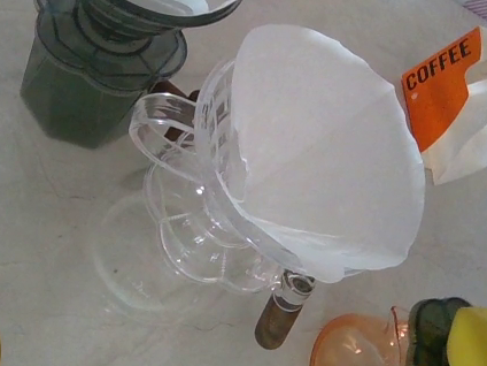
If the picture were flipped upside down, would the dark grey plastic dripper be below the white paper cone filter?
Yes.

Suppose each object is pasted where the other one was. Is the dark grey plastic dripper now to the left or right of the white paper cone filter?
Right.

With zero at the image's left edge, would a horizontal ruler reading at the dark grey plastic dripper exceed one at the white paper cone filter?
No.

